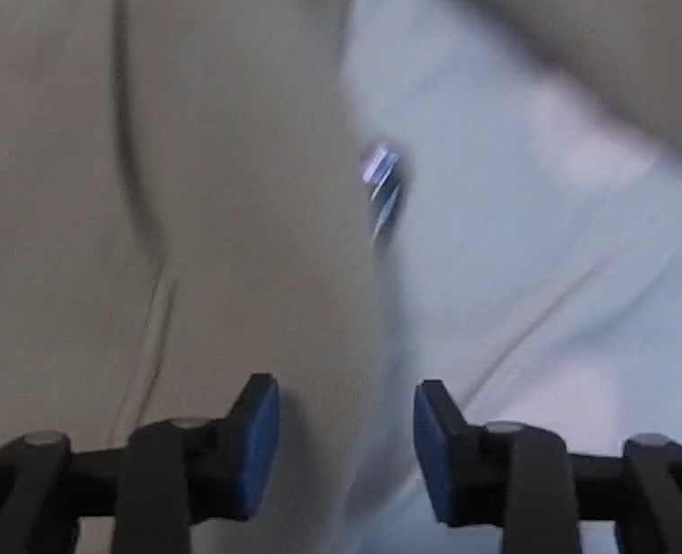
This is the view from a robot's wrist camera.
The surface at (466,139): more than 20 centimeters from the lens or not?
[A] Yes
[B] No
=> A
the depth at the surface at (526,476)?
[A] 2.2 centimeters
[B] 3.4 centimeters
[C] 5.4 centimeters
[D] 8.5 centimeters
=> D
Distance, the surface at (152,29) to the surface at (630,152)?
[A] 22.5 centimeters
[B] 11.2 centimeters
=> A
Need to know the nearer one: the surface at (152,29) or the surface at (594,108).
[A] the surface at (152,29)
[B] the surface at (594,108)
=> A
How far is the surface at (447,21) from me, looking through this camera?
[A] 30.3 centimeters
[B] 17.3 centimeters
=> A
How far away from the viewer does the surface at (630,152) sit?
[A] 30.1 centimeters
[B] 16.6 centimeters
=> A
